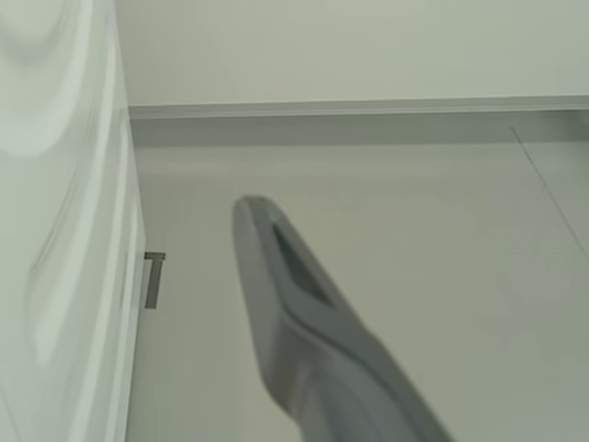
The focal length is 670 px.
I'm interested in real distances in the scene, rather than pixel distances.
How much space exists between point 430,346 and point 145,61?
17.68 inches

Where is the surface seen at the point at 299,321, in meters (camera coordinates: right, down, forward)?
(0.000, 0.013, 0.089)

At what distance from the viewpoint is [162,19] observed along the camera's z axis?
0.765 m

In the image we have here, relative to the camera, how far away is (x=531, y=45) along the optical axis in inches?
33.78

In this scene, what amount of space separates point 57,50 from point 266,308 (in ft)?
1.053

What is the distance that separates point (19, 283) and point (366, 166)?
677mm

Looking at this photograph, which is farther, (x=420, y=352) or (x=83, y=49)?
(x=420, y=352)

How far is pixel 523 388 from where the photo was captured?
0.673m

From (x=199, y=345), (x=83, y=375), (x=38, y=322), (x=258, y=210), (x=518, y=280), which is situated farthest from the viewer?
(x=518, y=280)

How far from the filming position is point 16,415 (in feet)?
0.893

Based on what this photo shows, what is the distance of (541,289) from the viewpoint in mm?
769

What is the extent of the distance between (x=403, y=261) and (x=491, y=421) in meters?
0.200

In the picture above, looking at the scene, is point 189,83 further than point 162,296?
Yes

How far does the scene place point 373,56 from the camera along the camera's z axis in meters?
0.838

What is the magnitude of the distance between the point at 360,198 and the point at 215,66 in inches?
9.44

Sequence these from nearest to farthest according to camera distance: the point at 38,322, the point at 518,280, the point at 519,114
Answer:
1. the point at 38,322
2. the point at 518,280
3. the point at 519,114

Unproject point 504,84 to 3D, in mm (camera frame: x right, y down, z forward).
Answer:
(236, -164, 888)

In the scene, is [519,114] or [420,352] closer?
[420,352]

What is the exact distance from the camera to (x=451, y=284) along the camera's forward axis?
2.510 ft

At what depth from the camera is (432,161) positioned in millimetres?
931

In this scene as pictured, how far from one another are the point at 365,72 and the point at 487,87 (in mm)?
145

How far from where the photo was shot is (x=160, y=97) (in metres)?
0.831

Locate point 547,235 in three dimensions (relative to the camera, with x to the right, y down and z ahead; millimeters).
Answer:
(262, 15, 833)
